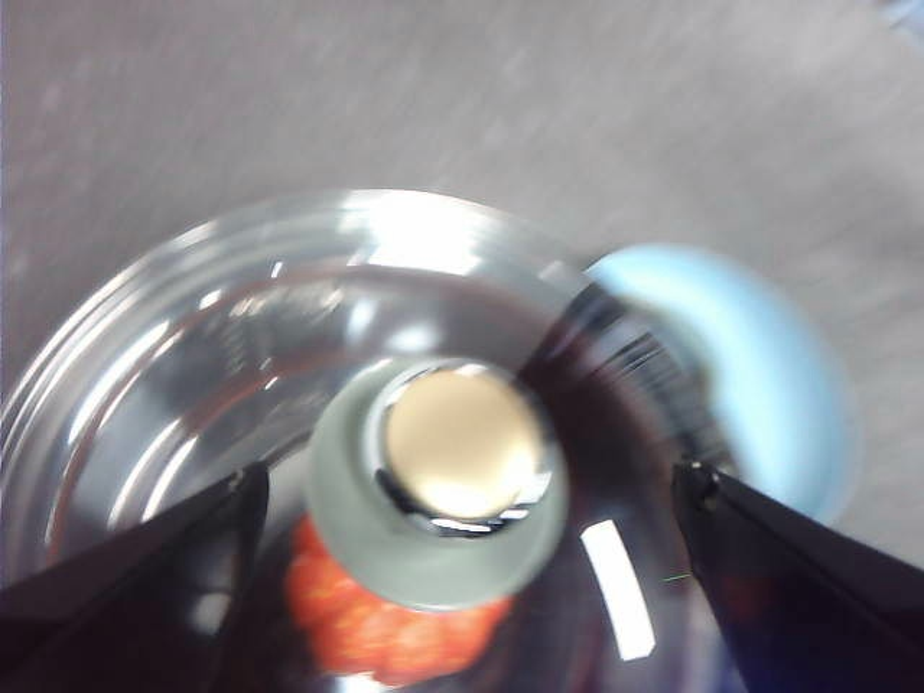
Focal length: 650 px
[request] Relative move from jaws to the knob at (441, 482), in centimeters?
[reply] 0.7 centimetres to the left, 1.1 centimetres down and 1.6 centimetres forward
